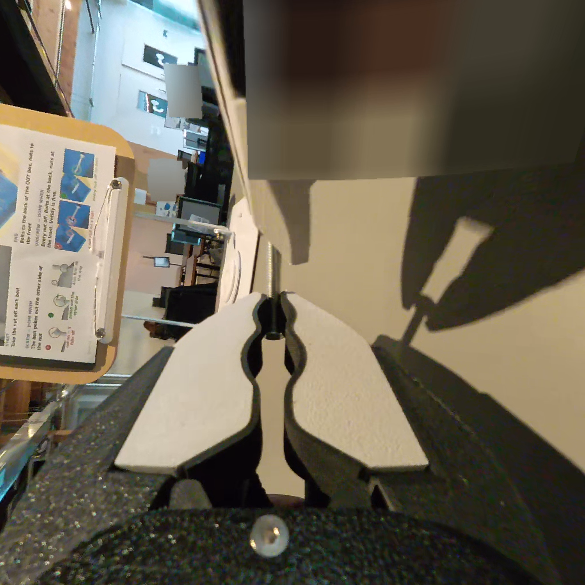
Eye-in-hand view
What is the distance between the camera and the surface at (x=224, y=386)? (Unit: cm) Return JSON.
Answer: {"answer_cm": 7.9}
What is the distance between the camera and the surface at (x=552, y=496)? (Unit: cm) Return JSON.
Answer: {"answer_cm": 8.9}
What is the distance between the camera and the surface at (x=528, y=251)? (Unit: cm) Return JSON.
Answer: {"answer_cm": 10.9}
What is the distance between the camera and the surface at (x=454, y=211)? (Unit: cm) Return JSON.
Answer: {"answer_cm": 13.8}
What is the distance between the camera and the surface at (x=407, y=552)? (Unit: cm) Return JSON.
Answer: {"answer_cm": 4.6}
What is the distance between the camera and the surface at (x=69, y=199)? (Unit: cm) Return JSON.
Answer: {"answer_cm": 39.6}
